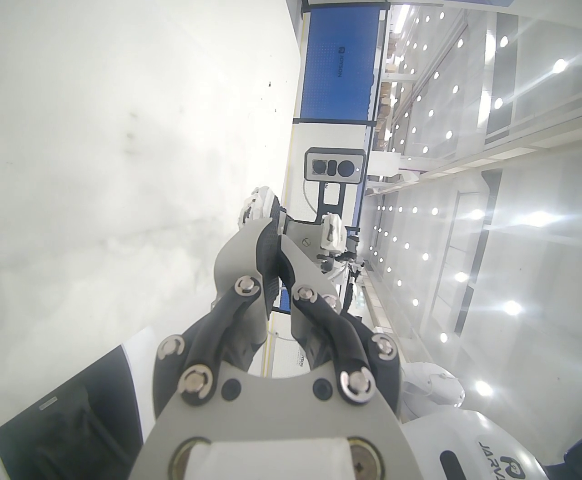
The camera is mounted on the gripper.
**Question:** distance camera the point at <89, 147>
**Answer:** 0.150 m

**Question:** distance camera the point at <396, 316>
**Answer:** 5.834 m

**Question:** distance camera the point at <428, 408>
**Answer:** 0.414 m

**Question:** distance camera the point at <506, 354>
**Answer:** 3.264 m

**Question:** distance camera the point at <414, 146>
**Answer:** 5.428 m

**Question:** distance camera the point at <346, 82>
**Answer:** 2.685 m

